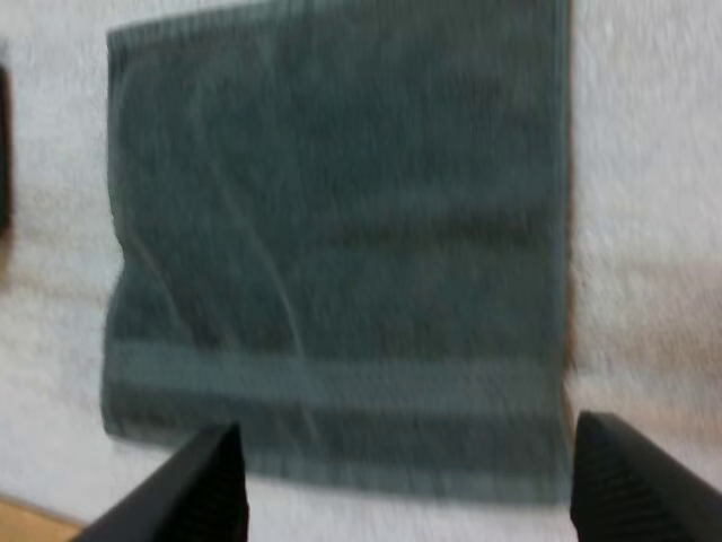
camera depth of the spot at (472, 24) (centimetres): 35.9
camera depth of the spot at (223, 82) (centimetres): 41.5
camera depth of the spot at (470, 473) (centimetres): 35.0
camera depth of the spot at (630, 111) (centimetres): 32.5
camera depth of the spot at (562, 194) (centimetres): 33.4
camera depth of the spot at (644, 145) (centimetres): 32.1
